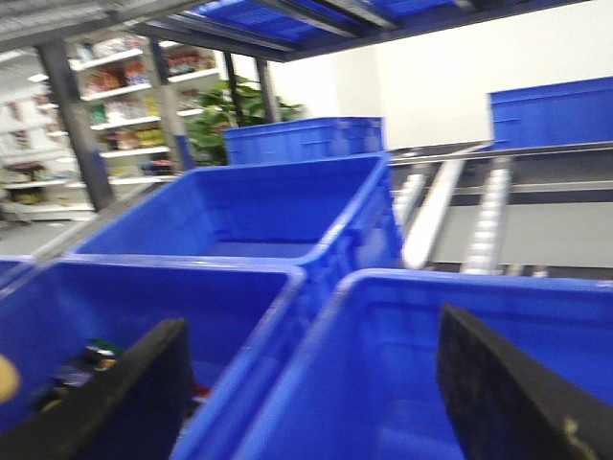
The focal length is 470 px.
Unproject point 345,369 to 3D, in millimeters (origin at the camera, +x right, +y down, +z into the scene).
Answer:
(31, 131, 411)

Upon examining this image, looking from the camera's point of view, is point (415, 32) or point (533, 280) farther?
point (415, 32)

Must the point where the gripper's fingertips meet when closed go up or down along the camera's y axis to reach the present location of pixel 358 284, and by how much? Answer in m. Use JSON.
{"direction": "down", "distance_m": 0.028}

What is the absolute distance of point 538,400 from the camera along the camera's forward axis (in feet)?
0.246

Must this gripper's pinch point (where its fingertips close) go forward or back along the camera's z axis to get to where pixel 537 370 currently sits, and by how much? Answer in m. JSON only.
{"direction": "back", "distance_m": 0.032}

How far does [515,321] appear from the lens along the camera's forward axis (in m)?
0.389

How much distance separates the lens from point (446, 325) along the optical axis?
111 mm

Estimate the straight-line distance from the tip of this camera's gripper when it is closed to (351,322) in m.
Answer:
0.316

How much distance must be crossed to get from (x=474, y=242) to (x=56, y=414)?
71.7 cm

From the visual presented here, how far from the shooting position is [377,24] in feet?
5.238

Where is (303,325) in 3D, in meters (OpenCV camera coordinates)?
(-0.007, 0.101, 0.450)

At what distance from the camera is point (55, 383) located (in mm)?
657

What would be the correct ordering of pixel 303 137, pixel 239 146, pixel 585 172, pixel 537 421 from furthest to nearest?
pixel 239 146 → pixel 303 137 → pixel 585 172 → pixel 537 421

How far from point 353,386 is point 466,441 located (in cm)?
33.6

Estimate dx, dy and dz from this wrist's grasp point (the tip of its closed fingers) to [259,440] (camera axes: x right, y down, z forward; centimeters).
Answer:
(-3.4, 11.3, 19.4)

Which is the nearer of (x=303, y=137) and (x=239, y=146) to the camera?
(x=303, y=137)

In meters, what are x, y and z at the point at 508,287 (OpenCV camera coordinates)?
(0.158, 0.053, 0.376)

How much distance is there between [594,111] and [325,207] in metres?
0.722

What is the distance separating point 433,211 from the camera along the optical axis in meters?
0.793

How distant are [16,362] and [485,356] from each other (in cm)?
71.3

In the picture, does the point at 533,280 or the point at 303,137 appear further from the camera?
the point at 303,137

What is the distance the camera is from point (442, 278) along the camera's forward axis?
1.323ft

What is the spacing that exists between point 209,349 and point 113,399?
0.553m

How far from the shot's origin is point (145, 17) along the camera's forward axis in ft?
3.570

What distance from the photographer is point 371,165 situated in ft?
2.372

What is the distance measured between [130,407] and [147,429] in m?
0.010

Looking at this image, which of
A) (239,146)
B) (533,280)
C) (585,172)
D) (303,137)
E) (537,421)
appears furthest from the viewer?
(239,146)
